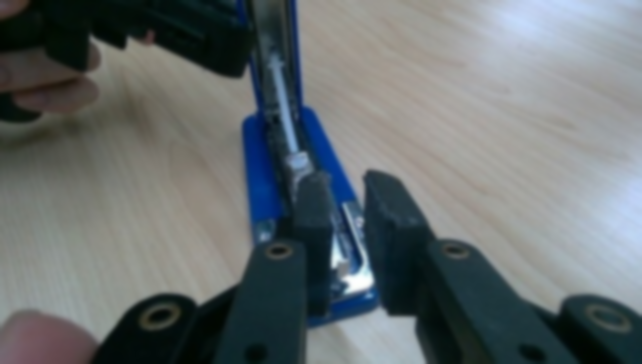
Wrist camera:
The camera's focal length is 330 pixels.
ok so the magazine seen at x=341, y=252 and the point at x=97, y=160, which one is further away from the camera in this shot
The point at x=97, y=160.
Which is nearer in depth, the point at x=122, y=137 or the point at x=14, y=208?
The point at x=14, y=208.
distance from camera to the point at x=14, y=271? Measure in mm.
165 mm.
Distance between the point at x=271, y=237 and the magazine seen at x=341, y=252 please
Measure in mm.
36 mm.
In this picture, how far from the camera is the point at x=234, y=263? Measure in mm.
167 mm.
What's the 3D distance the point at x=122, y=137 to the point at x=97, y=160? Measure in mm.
22 mm.
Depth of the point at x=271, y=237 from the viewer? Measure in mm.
159 mm.
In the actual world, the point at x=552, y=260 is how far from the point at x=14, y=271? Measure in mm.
269 mm.
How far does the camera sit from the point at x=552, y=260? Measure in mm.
165 mm.
